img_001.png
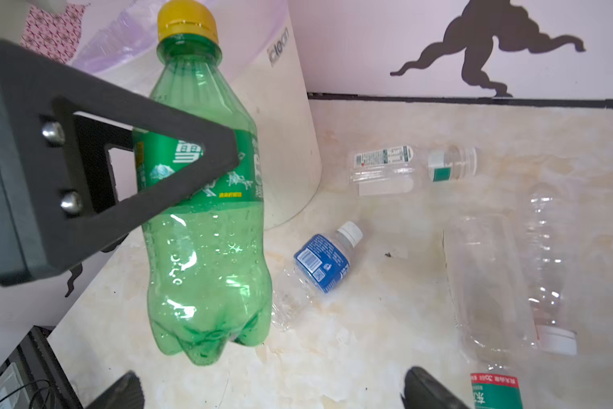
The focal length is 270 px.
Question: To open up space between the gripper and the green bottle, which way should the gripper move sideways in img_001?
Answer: right

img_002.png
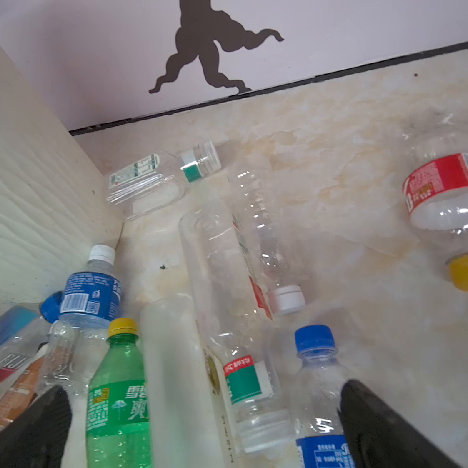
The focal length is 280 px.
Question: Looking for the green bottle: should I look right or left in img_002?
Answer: left

